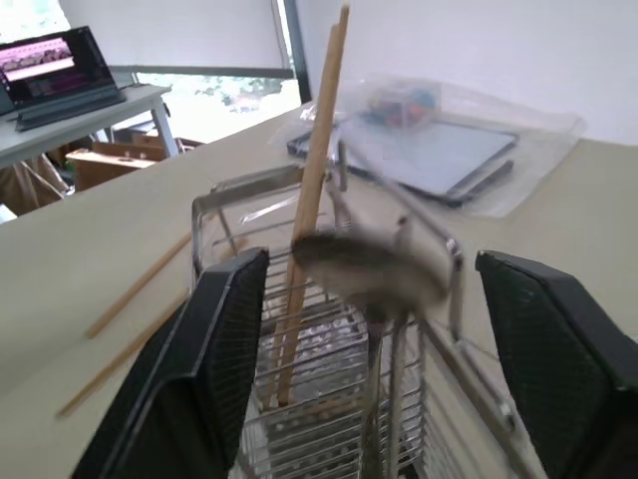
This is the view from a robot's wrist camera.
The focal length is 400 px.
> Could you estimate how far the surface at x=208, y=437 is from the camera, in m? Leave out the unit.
0.064
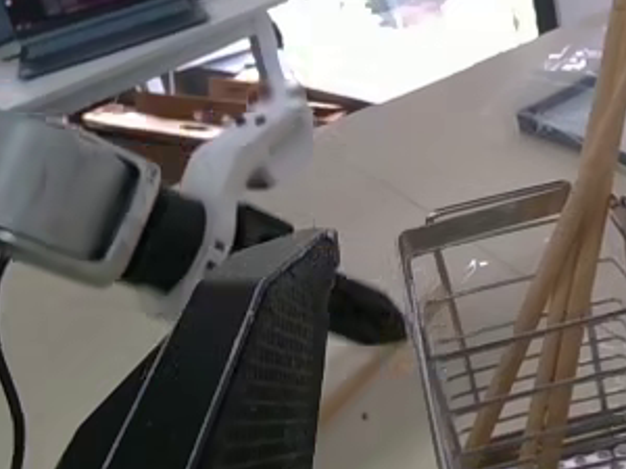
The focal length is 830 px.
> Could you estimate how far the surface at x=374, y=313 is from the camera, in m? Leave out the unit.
0.406
